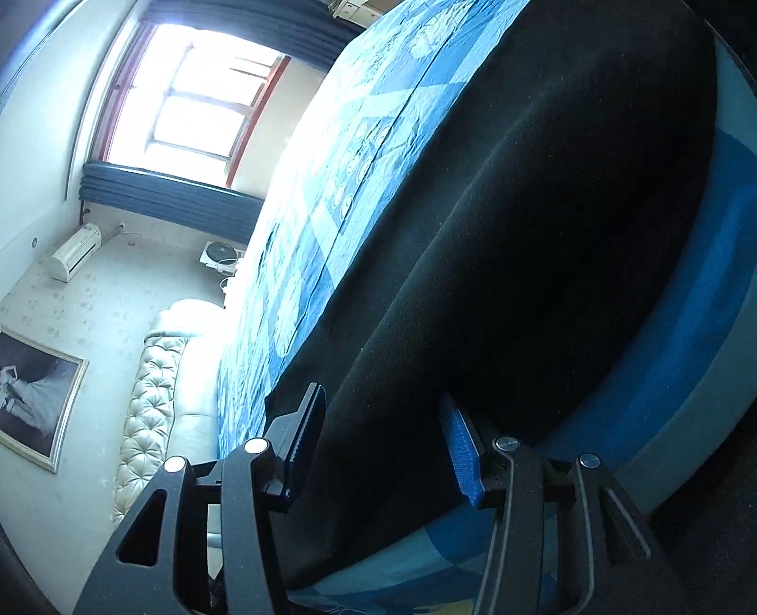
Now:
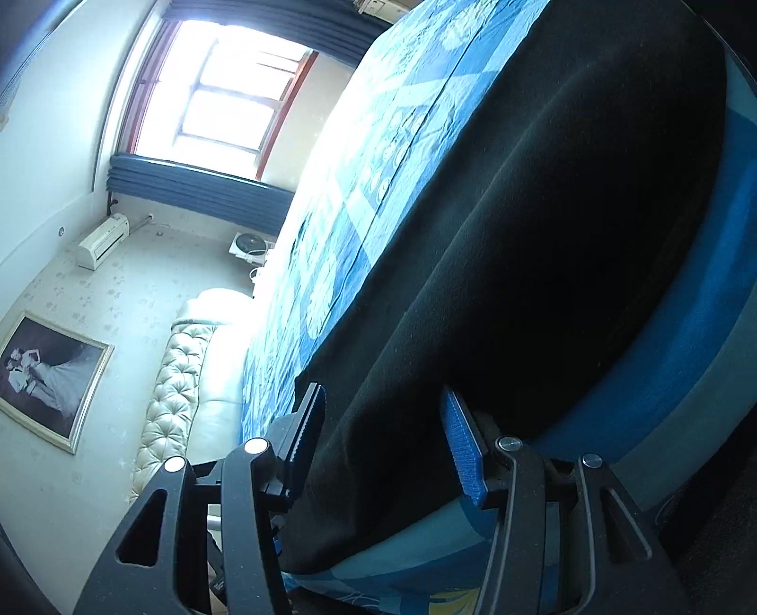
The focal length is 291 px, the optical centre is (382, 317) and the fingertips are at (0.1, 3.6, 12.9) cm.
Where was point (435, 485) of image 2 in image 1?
[412, 506]
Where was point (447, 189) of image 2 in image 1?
[408, 211]
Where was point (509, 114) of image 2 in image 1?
[474, 131]
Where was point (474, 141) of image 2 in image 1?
[437, 160]
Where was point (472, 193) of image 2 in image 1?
[431, 217]
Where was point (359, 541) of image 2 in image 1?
[338, 560]
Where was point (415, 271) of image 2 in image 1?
[376, 297]
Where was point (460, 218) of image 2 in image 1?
[421, 244]
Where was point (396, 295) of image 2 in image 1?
[358, 320]
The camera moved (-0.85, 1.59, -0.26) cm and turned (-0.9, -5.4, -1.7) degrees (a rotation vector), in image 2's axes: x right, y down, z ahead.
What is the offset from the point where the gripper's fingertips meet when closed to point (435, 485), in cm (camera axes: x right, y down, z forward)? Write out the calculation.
In image 1: (412, 506)
Lens distortion: too large to triangulate
Depth ≈ 13.2 cm
Right of the camera ≈ 2.7 cm
Down from the camera ≈ 8.8 cm
Offset = (right, down, depth) - fingertips = (2.7, 8.8, 13.2) - (0.1, 3.6, 12.9) = (2.6, 5.2, 0.3) cm
Between the fingers? no
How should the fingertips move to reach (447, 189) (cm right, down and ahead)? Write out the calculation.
In image 1: (408, 211)
Lens distortion: too large to triangulate
Depth ≈ 17.1 cm
Right of the camera ≈ 4.2 cm
Down from the camera ≈ -8.3 cm
Offset = (right, down, depth) - fingertips = (4.2, -8.3, 17.1) - (0.1, 3.6, 12.9) = (4.1, -11.9, 4.2) cm
Between the fingers? no
